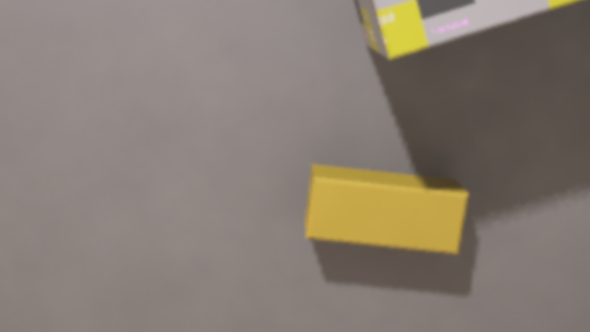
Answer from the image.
Question: What's the depth of the spot at 229,233 in this frame?
(A) 52.7 centimetres
(B) 29.4 centimetres
Answer: B

Question: Report the point-to-point distance between the block at 385,208 and the spot at 245,154.
(A) 5.6 centimetres
(B) 3.4 centimetres
Answer: A

Question: What is the Euclidean distance between the spot at 169,210 and the spot at 387,173?
(A) 26.1 centimetres
(B) 8.1 centimetres
(C) 14.5 centimetres
(D) 4.5 centimetres
Answer: B

Question: What's the distance between the spot at 321,61 and the spot at 198,179?
(A) 3.4 centimetres
(B) 6.2 centimetres
Answer: B

Question: From the camera, how far is the block at 385,208?
(A) 26.9 centimetres
(B) 19.1 centimetres
Answer: A

